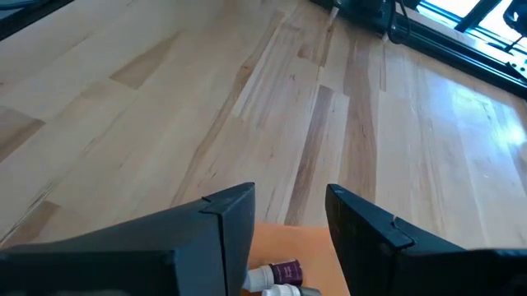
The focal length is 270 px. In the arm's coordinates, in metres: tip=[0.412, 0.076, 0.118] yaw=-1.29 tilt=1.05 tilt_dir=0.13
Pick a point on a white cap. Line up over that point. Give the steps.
White cap: at (258, 282)
Going straight down, the gripper lands at: (240, 269)
Error right in the image ≈ 0.011 m
Error up in the image ≈ -0.012 m
Image right, in the arm's axes = (cos(yaw), sin(yaw)) = (cos(-1.29), sin(-1.29)) = (0.277, -0.961)
Image up, in the arm's axes = (-sin(yaw), cos(yaw)) = (0.961, 0.277)
Move = error right × image right + error up × image up = 0.011 × (0.277, -0.961) + (-0.012) × (0.961, 0.277) = (-0.008, -0.014) m
Target = tip + move = (0.412, 0.076) + (-0.008, -0.014) = (0.404, 0.062) m
Length of the move = √((-0.008)² + (-0.014)²) = 0.016 m
Lined up to begin with (within 0.02 m)? 0.016 < 0.02, so yes
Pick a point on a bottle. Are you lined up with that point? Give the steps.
Bottle: at (278, 274)
Going straight down, the gripper lands at: (240, 269)
Error right in the image ≈ 0.026 m
Error up in the image ≈ -0.005 m
Image right, in the arm's axes = (cos(yaw), sin(yaw)) = (cos(-1.29), sin(-1.29)) = (0.277, -0.961)
Image up, in the arm's axes = (-sin(yaw), cos(yaw)) = (0.961, 0.277)
Move = error right × image right + error up × image up = 0.026 × (0.277, -0.961) + (-0.005) × (0.961, 0.277) = (0.002, -0.026) m
Target = tip + move = (0.412, 0.076) + (0.002, -0.026) = (0.414, 0.050) m
Length of the move = √(0.002² + (-0.026)²) = 0.026 m
Lined up (within 0.02 m)? 0.026 ≥ 0.02, so no
